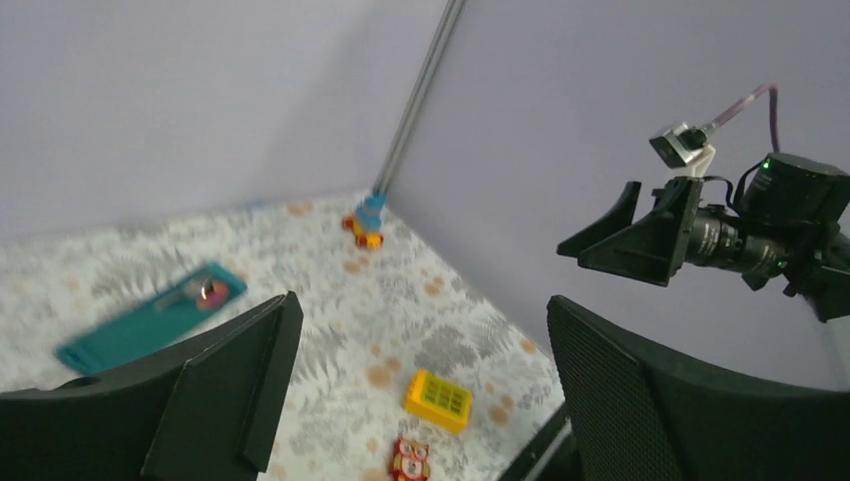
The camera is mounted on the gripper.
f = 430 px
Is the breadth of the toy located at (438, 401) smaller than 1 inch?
No
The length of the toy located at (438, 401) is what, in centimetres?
Around 11 centimetres
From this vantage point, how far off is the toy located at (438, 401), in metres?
Around 0.68 metres
